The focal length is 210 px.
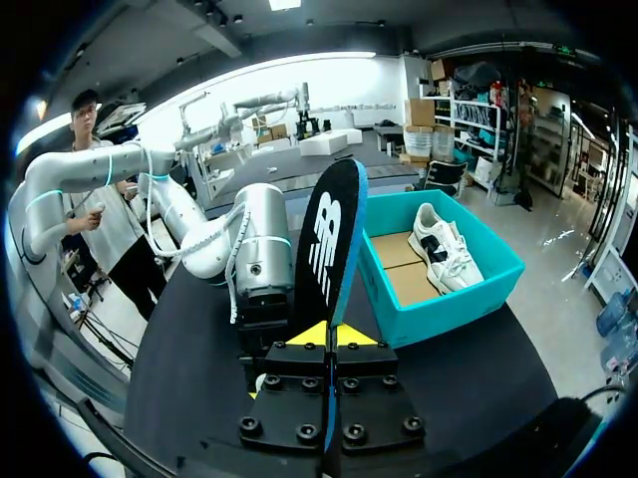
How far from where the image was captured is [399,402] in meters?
0.06

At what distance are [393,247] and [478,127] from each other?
3255 mm

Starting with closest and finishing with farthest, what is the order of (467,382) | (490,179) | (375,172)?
1. (467,382)
2. (375,172)
3. (490,179)

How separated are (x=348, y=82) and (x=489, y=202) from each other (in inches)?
136.31

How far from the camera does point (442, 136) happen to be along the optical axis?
83.92 inches

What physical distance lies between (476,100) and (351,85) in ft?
8.09

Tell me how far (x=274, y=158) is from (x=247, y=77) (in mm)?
3088

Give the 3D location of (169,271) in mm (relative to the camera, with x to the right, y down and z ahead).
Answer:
(-1951, 313, 1938)

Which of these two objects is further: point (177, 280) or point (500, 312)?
point (177, 280)

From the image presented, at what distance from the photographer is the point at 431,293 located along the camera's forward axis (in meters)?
0.44

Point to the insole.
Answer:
(329, 239)

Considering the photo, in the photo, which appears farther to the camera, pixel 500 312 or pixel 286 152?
pixel 286 152

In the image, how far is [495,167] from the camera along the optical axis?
2.11 m

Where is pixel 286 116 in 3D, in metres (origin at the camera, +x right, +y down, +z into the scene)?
(-0.915, -2.552, 3.496)

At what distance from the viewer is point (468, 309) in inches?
12.19

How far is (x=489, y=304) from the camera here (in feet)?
1.07

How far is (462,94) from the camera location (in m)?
2.23

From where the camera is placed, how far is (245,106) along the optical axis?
104.5 cm
